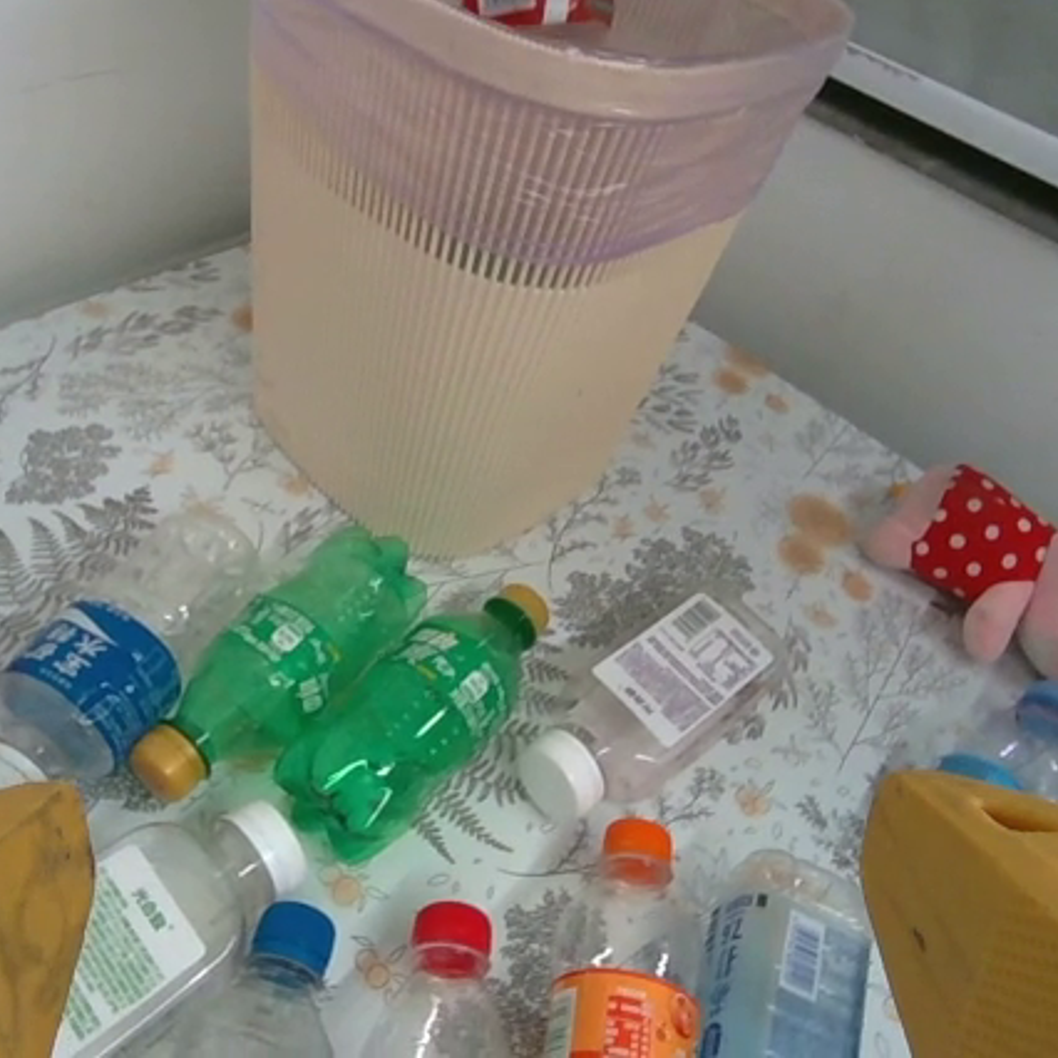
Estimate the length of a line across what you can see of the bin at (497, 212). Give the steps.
True size ≈ 24.1 cm
Opposite edges: (254, 211), (743, 211)
Size in the image = 743 - 254 = 489 px
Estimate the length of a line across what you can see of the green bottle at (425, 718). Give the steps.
True size ≈ 5.8 cm
Opposite edges: (375, 665), (465, 761)
Size in the image = sqrt((465 - 375)^2 + (761 - 665)^2) = 132 px
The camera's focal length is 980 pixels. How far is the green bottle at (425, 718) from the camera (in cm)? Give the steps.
Depth = focal length * true size / size in the image = 980 * 5.8 / 132 = 43.1 cm
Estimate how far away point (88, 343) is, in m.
0.630
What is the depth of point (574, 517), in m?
0.609
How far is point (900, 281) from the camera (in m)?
0.810
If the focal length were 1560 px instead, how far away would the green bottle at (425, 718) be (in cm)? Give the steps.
Depth = focal length * true size / size in the image = 1560 * 5.8 / 132 = 68.5 cm
